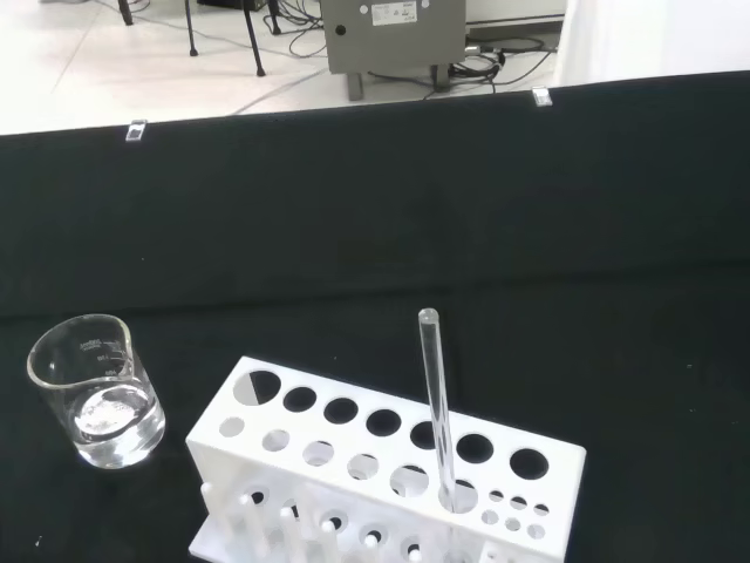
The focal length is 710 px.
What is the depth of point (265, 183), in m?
0.786
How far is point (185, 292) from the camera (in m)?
0.663
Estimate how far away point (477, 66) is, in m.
2.599
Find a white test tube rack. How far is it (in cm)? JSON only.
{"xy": [386, 465], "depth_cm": 41.2}
